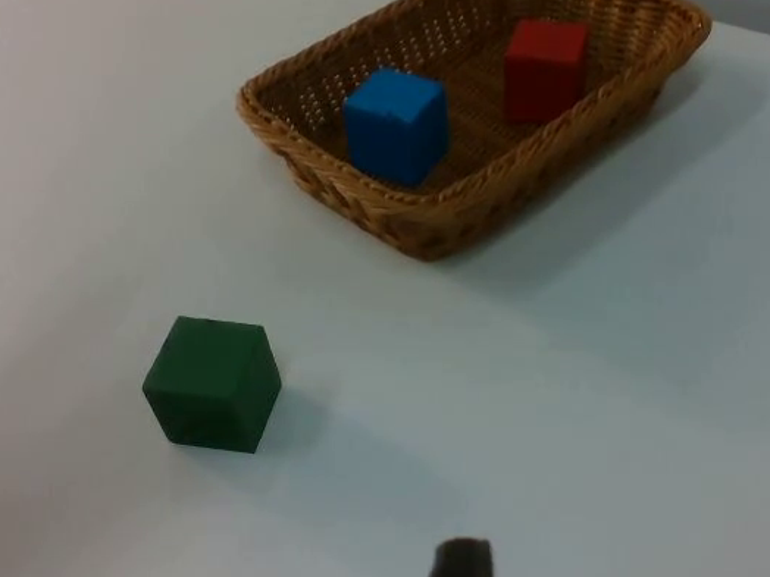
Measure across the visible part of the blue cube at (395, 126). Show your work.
Physical size ≈ 7.3 cm
Edges: (345, 114), (449, 140)
Size in the image = √((449 − 345)² + (140 − 114)²) = 107 px
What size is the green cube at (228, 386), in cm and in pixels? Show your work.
Physical size ≈ 7.1 cm
Edges: (147, 376), (278, 392)
Size in the image = √((278 − 147)² + (392 − 376)²) = 132 px
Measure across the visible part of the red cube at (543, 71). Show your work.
Physical size ≈ 5.4 cm
Edges: (504, 69), (584, 74)
Size in the image = √((584 − 504)² + (74 − 69)²) = 80 px
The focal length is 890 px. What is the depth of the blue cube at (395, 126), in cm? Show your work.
Distance from the camera = focal length × physical size / size in the image = 890 × 7.3 / 107 = 60.7 cm
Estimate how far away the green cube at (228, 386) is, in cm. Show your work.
Distance from the camera = focal length × physical size / size in the image = 890 × 7.1 / 132 = 47.9 cm
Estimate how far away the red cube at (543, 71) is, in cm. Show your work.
Distance from the camera = focal length × physical size / size in the image = 890 × 5.4 / 80 = 60.1 cm
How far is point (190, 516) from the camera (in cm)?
45.2
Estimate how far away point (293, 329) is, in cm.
53.3
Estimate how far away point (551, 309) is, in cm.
53.1
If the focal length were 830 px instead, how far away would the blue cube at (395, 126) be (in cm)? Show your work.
Distance from the camera = focal length × physical size / size in the image = 830 × 7.3 / 107 = 56.6 cm
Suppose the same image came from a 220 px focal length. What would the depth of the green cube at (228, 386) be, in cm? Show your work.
Distance from the camera = focal length × physical size / size in the image = 220 × 7.1 / 132 = 11.8 cm
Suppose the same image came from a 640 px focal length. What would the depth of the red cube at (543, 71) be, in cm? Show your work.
Distance from the camera = focal length × physical size / size in the image = 640 × 5.4 / 80 = 43.2 cm
